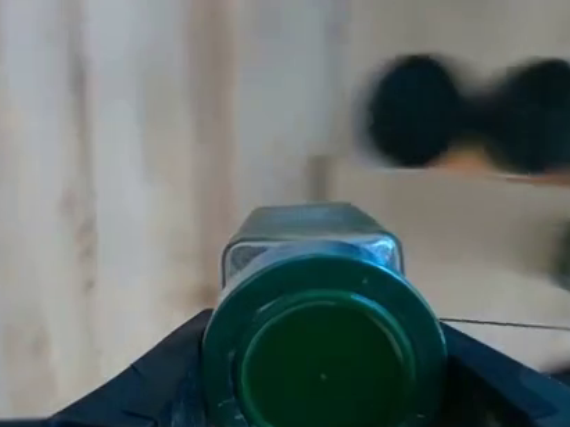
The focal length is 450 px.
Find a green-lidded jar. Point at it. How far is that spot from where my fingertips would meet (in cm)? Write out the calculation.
Where the fingertips would meet: pixel (314, 329), depth ~ 10.9 cm
Green-lidded jar: pixel (325, 352), depth ~ 7.8 cm
Forward = object depth - fingertip depth = 7.8 - 10.9 = -3.1 cm
Right of the fingertips ~ -0.1 cm
Down from the fingertips ~ -0.1 cm
Distance = sqrt(forward**2 + right**2 + down**2) = sqrt((-3.1)**2 + (-0.1)**2 + (-0.1)**2) = 3.1 cm
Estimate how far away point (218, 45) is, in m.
0.325
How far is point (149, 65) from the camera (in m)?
0.331
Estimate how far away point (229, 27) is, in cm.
32.2
